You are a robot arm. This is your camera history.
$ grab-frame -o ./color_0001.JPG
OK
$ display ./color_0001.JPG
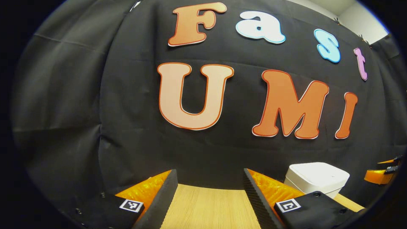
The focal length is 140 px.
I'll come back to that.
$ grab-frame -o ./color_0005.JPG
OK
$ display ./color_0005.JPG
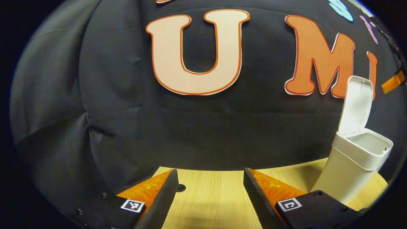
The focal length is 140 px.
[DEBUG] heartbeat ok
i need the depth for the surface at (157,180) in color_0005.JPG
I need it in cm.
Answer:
11.8 centimeters.
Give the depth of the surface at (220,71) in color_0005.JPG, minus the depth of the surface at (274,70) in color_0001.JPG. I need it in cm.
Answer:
-10.1 centimeters.
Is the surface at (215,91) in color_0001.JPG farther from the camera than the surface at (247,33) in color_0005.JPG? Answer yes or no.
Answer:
Yes.
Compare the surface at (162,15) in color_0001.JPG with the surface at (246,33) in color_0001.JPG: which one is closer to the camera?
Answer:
The surface at (246,33) in color_0001.JPG.
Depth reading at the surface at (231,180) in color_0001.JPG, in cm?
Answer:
59.8 centimeters.
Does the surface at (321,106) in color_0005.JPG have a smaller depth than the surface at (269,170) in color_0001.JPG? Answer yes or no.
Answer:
Yes.
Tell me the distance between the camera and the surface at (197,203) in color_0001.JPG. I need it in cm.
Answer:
50.2 centimeters.
